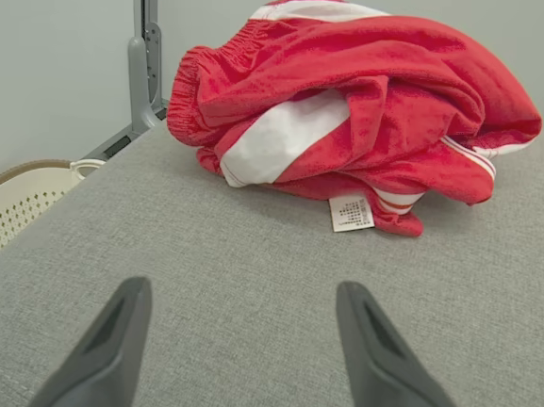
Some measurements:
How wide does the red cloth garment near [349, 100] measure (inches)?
Approximately 4.7 inches.
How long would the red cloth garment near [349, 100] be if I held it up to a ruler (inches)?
Approximately 9.2 inches.
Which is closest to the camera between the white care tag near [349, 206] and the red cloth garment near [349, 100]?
The red cloth garment.
